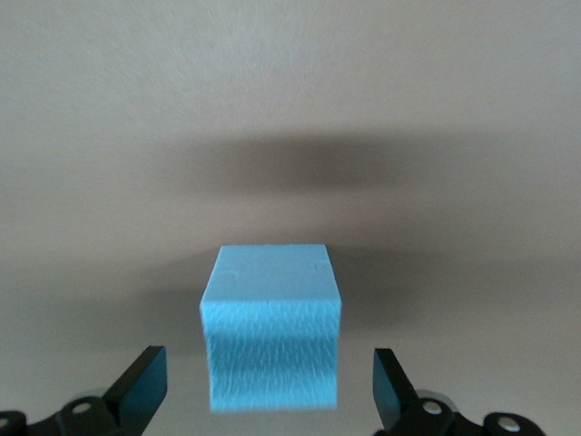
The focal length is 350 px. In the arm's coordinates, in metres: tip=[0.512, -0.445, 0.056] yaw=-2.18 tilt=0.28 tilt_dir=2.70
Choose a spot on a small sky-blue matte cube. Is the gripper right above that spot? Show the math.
Small sky-blue matte cube: at (271, 328)
Where the gripper would land: (271, 355)
Gap right in the image ≈ 0.001 m
Gap up in the image ≈ 0.025 m
Image right, in the arm's axes = (cos(yaw), sin(yaw)) = (cos(-2.18), sin(-2.18)) = (-0.572, -0.820)
Image up, in the arm's axes = (-sin(yaw), cos(yaw)) = (0.820, -0.572)
Move = gap right * image right + gap up * image up = 0.001 * (-0.572, -0.820) + 0.025 * (0.820, -0.572) = (0.020, -0.015) m
Target = tip + move = (0.512, -0.445) + (0.020, -0.015) = (0.532, -0.460) m
Distance to move = sqrt(0.020^2 + (-0.015)^2) = 0.025 m
Lined up (within 0.02 m)? 0.025 >= 0.02, so no
